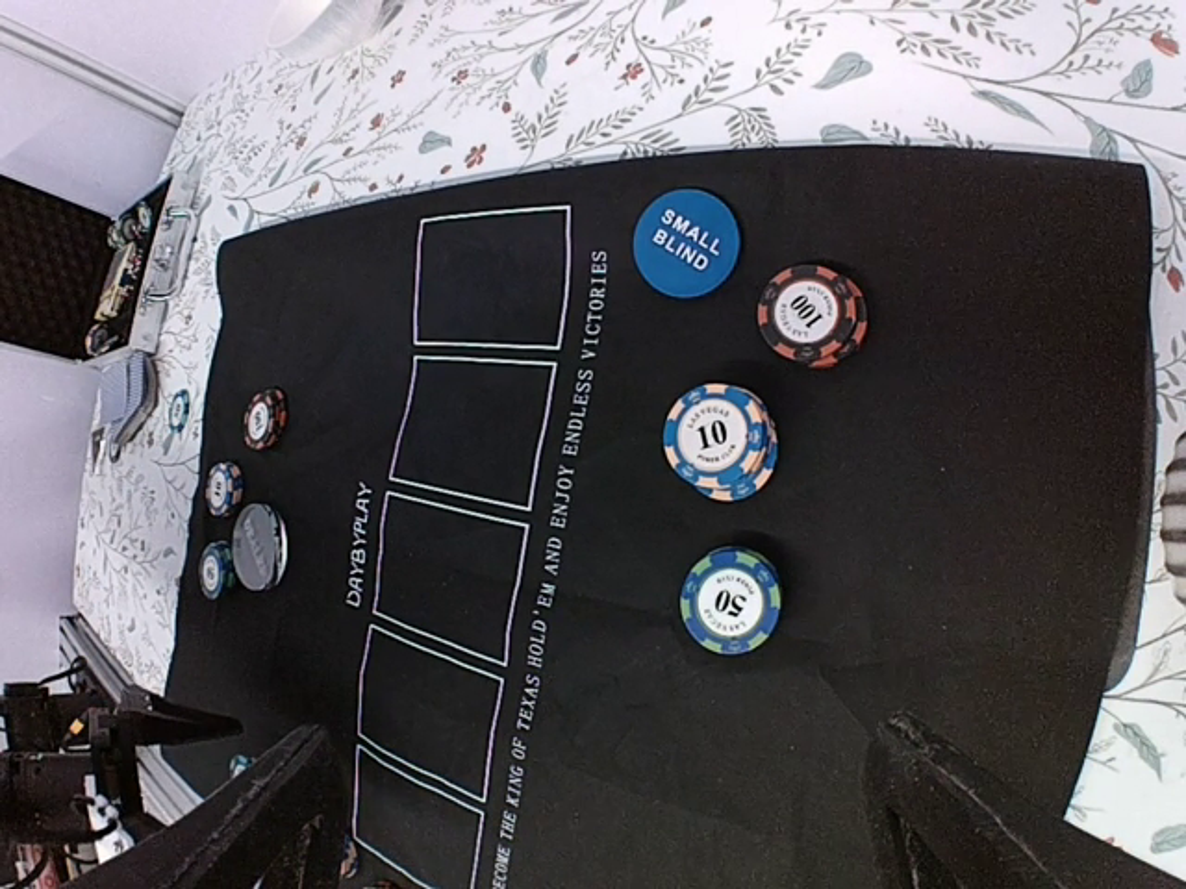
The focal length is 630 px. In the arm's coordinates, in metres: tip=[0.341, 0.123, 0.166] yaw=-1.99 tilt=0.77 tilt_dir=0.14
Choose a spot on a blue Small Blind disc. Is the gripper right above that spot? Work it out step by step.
Blue Small Blind disc: at (684, 241)
Going straight down, the gripper lands at: (789, 642)
Gap right in the image: about -0.030 m
Gap up in the image: about 0.168 m
Image right, in the arm's axes = (cos(yaw), sin(yaw)) = (cos(-1.99), sin(-1.99)) = (-0.407, -0.913)
Image up, in the arm's axes = (-sin(yaw), cos(yaw)) = (0.913, -0.407)
Move = gap right * image right + gap up * image up = -0.030 * (-0.407, -0.913) + 0.168 * (0.913, -0.407) = (0.166, -0.041) m
Target = tip + move = (0.341, 0.123) + (0.166, -0.041) = (0.507, 0.082) m
Distance to move = sqrt(0.166^2 + (-0.041)^2) = 0.171 m
Lined up (within 0.02 m)? 0.171 >= 0.02, so no
